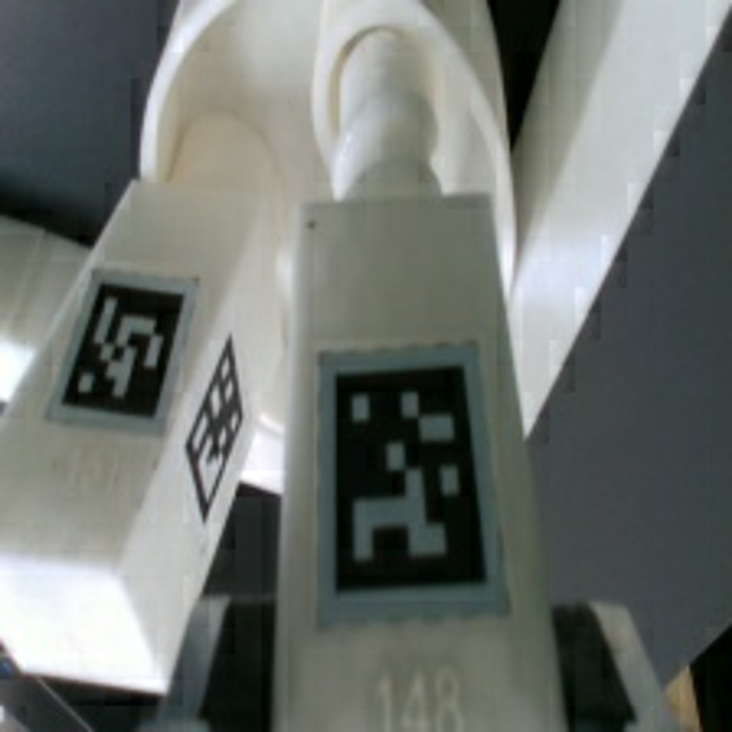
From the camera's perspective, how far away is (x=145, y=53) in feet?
0.516

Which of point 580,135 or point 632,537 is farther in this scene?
point 632,537

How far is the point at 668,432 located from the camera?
0.688 ft

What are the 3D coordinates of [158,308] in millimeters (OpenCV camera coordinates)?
(-48, -7, 117)

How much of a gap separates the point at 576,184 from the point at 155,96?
10.2 cm

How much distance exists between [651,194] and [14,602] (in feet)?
0.587

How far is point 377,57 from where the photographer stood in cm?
10.8

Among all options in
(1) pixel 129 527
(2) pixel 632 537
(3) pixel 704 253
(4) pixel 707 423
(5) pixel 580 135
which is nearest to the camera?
(1) pixel 129 527

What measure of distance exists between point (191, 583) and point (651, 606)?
0.793 feet

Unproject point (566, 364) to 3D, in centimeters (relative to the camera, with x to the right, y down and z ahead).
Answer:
(7.5, 0.1, 19.9)

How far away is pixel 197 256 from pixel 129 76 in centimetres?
6.2

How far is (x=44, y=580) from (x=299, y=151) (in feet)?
0.298

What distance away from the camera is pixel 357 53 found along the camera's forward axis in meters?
0.109

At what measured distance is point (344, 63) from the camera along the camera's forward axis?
0.110 metres

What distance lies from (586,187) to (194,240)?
96 mm

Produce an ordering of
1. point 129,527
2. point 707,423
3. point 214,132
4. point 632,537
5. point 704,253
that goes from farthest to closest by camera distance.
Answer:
point 632,537 > point 707,423 > point 704,253 > point 214,132 > point 129,527

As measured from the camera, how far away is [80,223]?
19.1 centimetres

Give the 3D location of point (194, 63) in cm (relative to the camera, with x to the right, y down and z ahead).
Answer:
(-4.6, -4.3, 13.4)

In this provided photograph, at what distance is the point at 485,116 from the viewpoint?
0.400 ft

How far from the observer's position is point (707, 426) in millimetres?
206

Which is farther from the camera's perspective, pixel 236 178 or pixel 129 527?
pixel 236 178

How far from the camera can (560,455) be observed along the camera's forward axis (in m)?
0.223

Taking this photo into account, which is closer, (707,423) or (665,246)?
(665,246)
